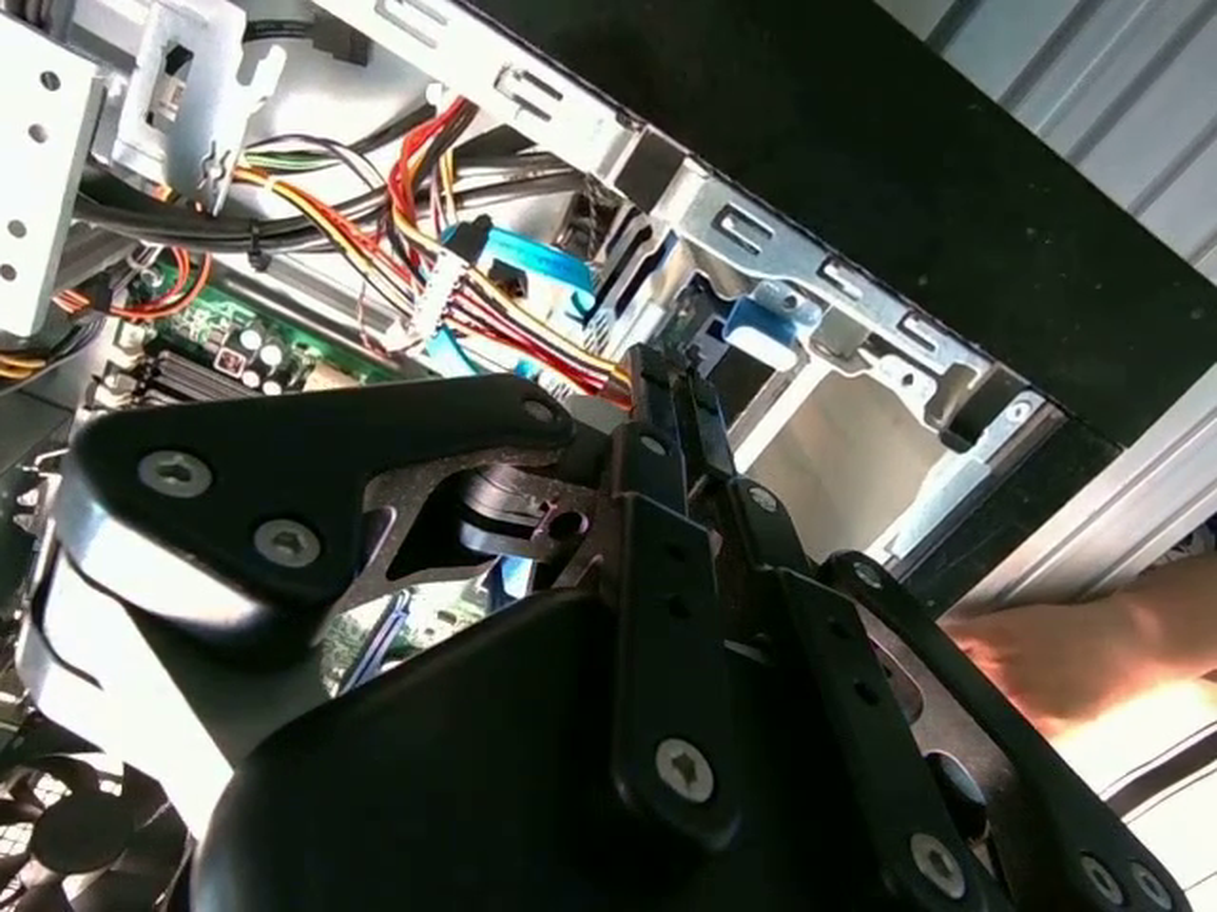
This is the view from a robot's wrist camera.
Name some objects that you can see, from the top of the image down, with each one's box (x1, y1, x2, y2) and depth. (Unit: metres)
- silver metal bracket: [74, 0, 285, 213], 0.229 m
- silver metal bracket: [316, 0, 641, 184], 0.126 m
- silver metal bracket: [652, 158, 993, 424], 0.162 m
- blue plastic latch: [479, 226, 595, 315], 0.201 m
- multicolored wire bundle: [55, 249, 213, 321], 0.293 m
- green circuit board: [156, 287, 396, 384], 0.306 m
- blue plastic latch: [723, 298, 799, 372], 0.161 m
- silver metal bracket: [867, 391, 1059, 564], 0.179 m
- black cooling fan: [0, 754, 186, 912], 0.322 m

